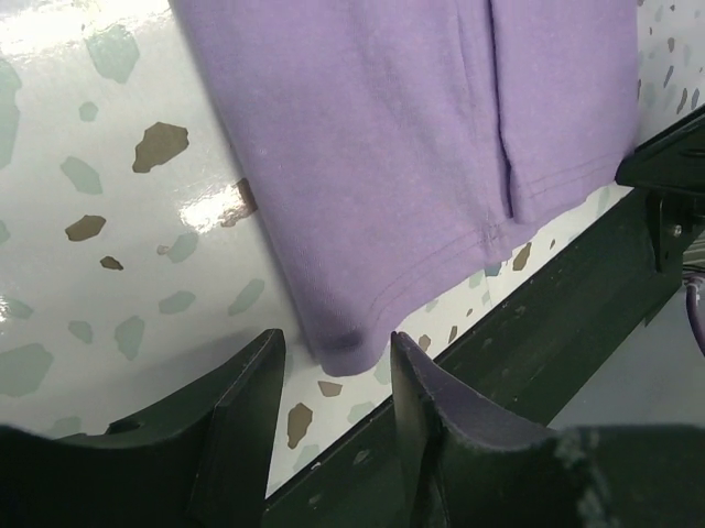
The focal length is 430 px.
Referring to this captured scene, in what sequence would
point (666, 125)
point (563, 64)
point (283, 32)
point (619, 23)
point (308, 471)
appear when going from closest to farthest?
1. point (283, 32)
2. point (308, 471)
3. point (563, 64)
4. point (619, 23)
5. point (666, 125)

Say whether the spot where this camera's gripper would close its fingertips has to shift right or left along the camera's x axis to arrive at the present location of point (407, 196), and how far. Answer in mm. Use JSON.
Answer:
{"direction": "right", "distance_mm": 28}

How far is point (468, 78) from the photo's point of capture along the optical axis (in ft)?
0.627

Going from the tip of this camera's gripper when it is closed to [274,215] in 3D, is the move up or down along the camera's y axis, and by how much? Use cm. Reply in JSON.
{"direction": "up", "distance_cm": 4.3}

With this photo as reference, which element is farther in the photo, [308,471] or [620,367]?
[620,367]

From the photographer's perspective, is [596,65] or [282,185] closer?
[282,185]

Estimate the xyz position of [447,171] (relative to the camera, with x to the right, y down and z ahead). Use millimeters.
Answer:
(39, -43, 192)

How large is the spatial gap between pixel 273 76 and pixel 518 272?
0.171 metres

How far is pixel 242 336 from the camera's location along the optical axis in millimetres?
157

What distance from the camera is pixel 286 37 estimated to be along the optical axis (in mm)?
141

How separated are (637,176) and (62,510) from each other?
311 mm

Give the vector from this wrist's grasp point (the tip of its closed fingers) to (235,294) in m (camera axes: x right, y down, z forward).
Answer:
(-0.036, -0.015, 0.003)

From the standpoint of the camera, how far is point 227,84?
13.4 centimetres

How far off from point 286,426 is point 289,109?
12.4cm

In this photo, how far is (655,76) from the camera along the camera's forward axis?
286 millimetres

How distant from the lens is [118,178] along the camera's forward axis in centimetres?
12.3

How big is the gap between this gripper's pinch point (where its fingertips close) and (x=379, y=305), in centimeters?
3.5

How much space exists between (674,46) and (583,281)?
17.4cm

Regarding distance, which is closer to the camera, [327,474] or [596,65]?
[327,474]

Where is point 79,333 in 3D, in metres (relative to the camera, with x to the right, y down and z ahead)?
(-0.083, 0.020, 0.126)

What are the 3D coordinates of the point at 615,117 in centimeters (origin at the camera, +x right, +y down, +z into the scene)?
(16.0, -9.4, 26.5)

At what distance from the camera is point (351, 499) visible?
20.3cm

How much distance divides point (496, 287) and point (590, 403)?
166 millimetres

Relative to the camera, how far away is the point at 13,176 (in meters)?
0.110

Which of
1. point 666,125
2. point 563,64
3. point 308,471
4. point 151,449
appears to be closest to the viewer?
point 151,449

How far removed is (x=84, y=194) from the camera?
119mm

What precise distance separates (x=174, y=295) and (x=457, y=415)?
10.2 cm
